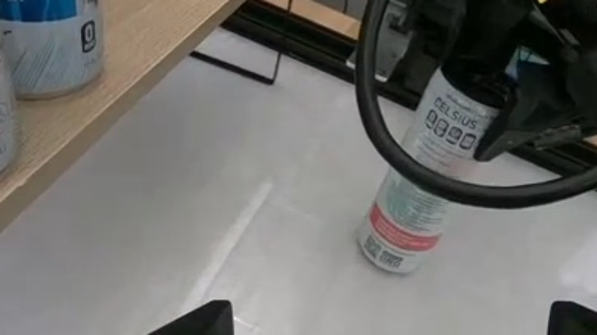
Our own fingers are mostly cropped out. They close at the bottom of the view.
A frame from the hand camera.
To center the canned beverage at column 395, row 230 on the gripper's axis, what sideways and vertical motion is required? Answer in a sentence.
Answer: Move 26 millimeters right and 62 millimeters down.
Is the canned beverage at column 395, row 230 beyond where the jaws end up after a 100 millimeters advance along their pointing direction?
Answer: yes
